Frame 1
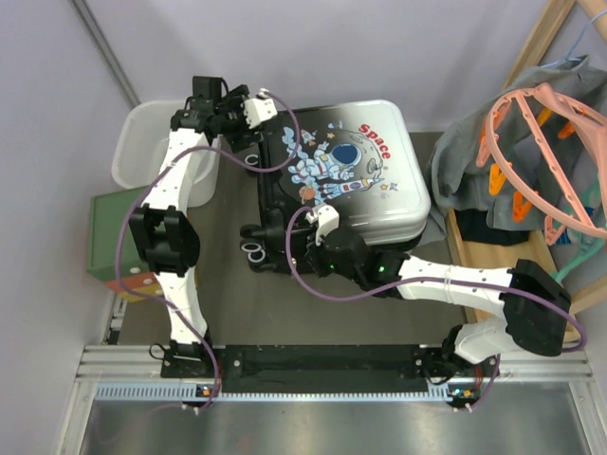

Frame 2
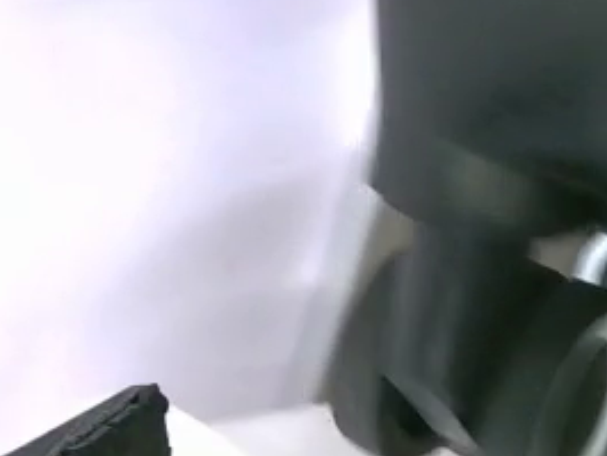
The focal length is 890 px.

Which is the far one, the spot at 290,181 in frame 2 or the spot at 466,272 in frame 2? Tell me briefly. My answer is the spot at 290,181 in frame 2.
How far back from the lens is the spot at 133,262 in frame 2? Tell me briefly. 40.5 cm, roughly.
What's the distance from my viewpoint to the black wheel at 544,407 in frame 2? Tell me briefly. Estimated at 16.2 cm.
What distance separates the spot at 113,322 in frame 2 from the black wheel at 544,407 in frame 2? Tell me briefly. Somewhere around 28.2 cm.
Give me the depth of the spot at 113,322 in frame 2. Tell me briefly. The camera is 41.2 cm from the spot at 113,322 in frame 2.
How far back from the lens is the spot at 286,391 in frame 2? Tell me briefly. That's 50.3 cm.
